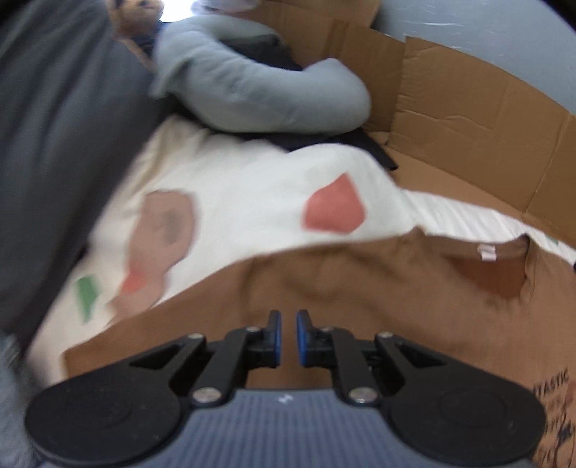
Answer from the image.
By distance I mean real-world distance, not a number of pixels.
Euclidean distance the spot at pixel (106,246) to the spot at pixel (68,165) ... 4 inches.
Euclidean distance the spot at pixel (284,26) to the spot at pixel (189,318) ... 17 inches.
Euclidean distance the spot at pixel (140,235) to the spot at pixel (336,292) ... 7 inches.
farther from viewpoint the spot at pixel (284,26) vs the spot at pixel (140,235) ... The spot at pixel (284,26).
